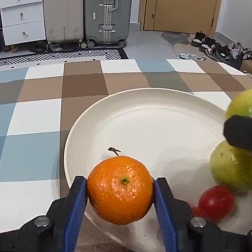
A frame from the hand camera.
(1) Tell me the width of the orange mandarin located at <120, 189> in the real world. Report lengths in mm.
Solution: 40
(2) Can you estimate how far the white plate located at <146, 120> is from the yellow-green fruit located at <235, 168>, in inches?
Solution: 5.0
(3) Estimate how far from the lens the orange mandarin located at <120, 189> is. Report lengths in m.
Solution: 0.107
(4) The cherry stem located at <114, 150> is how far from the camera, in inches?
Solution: 8.5
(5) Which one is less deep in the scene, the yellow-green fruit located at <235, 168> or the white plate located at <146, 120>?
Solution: yellow-green fruit
